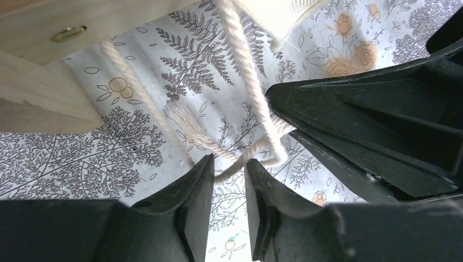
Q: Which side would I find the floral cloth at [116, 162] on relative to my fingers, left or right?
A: Left
